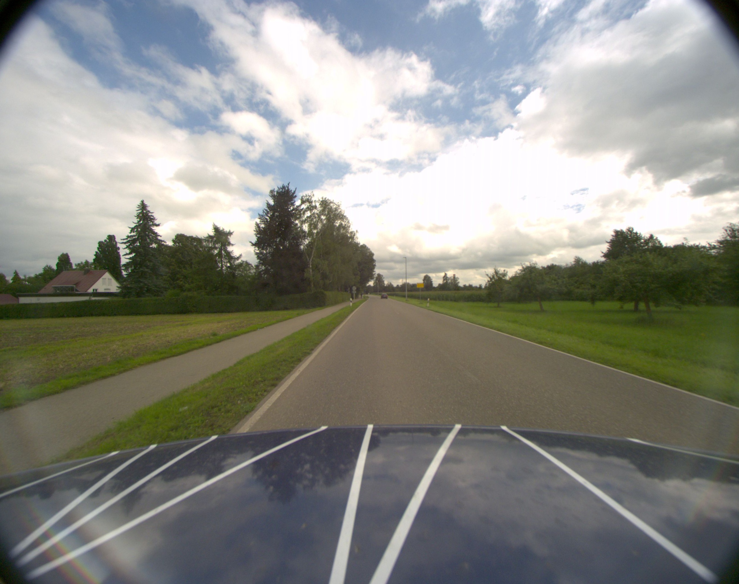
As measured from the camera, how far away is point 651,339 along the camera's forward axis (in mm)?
10152

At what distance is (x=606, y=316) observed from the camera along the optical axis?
69.6ft

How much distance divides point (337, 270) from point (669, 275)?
123 ft

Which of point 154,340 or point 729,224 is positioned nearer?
point 154,340

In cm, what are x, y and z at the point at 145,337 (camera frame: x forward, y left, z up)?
(1613, 1401, -263)

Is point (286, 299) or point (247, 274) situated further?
point (247, 274)

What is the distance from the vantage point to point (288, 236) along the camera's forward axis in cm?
4255

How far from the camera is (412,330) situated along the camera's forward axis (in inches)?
426

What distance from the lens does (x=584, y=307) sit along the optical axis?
34.1 meters

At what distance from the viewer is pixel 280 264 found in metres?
42.7

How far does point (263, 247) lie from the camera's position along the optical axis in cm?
4348

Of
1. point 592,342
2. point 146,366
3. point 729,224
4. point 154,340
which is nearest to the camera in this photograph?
point 146,366

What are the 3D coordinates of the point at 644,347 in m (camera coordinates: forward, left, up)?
(7.96, -8.39, -1.61)

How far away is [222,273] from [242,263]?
5.53m

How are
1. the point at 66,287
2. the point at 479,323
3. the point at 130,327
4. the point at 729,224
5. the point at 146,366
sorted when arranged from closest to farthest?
the point at 146,366 < the point at 479,323 < the point at 130,327 < the point at 729,224 < the point at 66,287

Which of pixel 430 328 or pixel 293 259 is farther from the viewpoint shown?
pixel 293 259

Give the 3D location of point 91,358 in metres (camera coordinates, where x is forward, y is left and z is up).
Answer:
(10.43, 11.22, -2.54)

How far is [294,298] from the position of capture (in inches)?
1559

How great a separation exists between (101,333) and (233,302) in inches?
825

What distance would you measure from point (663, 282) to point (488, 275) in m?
19.8

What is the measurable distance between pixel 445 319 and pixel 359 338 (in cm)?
771

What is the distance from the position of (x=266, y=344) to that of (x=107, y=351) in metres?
7.57

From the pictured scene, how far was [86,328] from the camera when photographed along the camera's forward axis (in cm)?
2362
